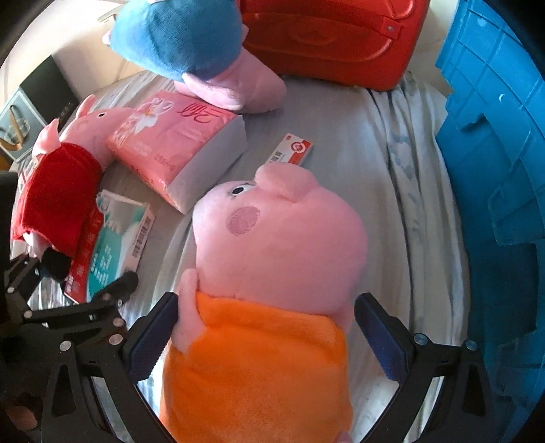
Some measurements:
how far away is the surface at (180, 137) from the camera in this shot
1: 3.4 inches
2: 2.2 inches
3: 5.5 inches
3: 5.5 inches
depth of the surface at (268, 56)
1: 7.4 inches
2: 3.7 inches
1: 7.4 inches
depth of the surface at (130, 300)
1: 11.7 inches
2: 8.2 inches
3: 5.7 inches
3: 5.7 inches
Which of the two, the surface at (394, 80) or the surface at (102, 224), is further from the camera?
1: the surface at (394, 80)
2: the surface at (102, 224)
1: the surface at (394, 80)
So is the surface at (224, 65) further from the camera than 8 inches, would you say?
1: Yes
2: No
2: No
